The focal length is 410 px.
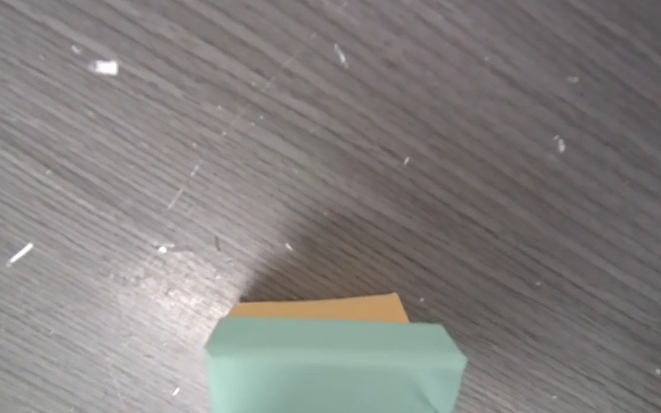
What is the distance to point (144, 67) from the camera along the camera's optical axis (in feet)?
0.37

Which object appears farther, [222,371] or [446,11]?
[446,11]

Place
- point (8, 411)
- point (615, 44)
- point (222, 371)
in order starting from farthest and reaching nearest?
point (8, 411), point (615, 44), point (222, 371)

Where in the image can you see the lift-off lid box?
(330,410)

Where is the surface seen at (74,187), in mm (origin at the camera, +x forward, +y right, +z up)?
(118, -72, 4)

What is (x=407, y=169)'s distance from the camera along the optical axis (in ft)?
0.37

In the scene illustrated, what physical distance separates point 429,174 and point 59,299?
0.11 metres

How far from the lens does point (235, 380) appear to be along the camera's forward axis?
70mm

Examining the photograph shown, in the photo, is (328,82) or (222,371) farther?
(328,82)

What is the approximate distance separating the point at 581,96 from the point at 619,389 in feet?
0.27

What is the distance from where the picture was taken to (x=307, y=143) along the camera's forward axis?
113 mm

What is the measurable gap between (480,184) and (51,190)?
4.70 inches

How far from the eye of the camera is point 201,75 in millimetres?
112

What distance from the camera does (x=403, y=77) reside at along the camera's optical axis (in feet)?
0.36

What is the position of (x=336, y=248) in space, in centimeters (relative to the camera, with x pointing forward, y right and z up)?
(11.7, 0.2, -1.2)

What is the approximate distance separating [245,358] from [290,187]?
0.05 m

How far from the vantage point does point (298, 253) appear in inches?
4.62

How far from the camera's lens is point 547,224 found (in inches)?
4.41
